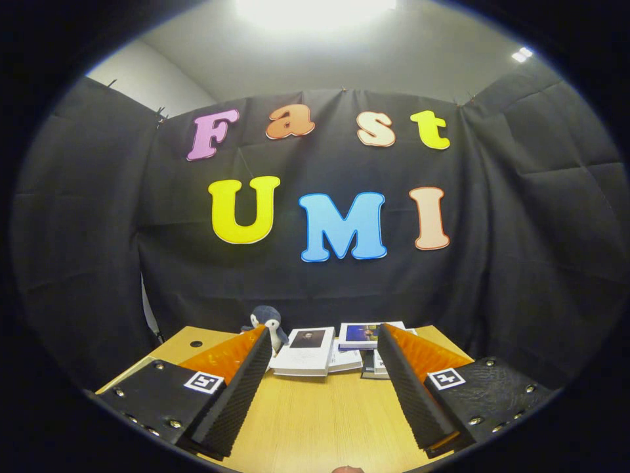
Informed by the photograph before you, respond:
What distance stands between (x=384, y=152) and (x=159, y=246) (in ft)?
3.869

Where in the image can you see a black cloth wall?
[94,263]

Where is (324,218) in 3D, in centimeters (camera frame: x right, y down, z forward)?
(3.7, -8.3, 85.3)

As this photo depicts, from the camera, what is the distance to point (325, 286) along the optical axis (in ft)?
2.819

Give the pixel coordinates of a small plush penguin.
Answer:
[268, 323]

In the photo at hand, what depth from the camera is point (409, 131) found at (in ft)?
2.738

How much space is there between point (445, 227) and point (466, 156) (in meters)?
0.450

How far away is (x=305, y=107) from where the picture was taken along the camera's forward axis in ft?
2.869

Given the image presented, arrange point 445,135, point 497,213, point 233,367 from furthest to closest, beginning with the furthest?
point 445,135, point 497,213, point 233,367

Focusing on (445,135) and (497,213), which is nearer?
(497,213)

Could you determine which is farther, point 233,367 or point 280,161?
point 280,161

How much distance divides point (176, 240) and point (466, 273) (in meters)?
1.343

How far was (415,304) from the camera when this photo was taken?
2.686 ft

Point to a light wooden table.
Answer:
(317, 414)

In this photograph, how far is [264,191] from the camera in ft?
2.875

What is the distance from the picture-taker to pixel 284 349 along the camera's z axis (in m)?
0.579

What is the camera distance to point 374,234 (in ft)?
2.759

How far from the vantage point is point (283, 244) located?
2.861 feet

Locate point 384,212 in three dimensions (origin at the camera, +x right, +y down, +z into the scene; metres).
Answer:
(0.280, -0.114, 0.840)

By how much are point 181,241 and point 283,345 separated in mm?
702
